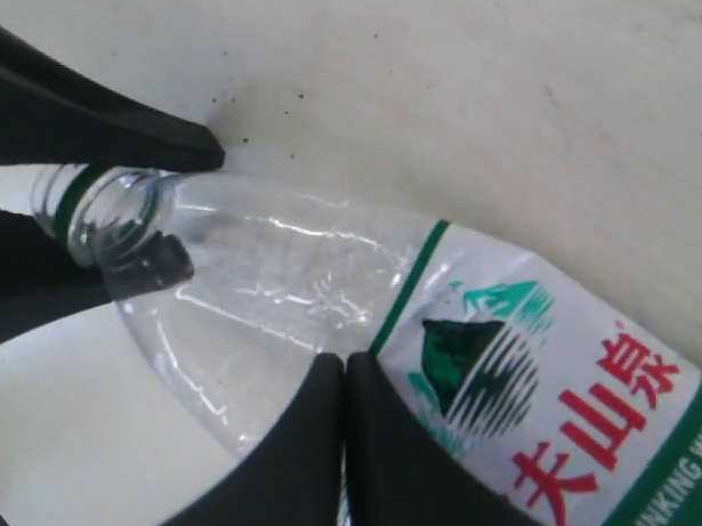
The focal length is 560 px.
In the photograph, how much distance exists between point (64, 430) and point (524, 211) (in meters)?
0.215

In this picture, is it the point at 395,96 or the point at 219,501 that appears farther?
the point at 395,96

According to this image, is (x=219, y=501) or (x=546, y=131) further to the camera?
(x=546, y=131)

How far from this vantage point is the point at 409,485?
0.071 metres

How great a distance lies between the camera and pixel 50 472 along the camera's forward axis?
25.7 cm

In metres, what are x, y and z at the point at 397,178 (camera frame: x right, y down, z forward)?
(0.011, -0.019, 0.127)

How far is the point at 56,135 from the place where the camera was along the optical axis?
132 mm

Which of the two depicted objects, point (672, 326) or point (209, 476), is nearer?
point (672, 326)

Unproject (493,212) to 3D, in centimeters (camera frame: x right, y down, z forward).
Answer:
(3.0, -1.0, 11.7)

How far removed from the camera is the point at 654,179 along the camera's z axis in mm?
100

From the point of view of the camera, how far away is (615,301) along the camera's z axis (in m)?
0.110

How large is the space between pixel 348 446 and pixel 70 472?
20.1cm

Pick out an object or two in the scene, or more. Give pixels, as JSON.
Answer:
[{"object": "bottle", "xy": [506, 356]}]

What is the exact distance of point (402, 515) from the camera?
0.209 feet

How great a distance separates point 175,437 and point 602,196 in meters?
0.162

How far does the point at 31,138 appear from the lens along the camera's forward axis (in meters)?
0.129

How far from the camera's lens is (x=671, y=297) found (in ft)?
0.343

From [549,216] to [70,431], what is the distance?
215mm
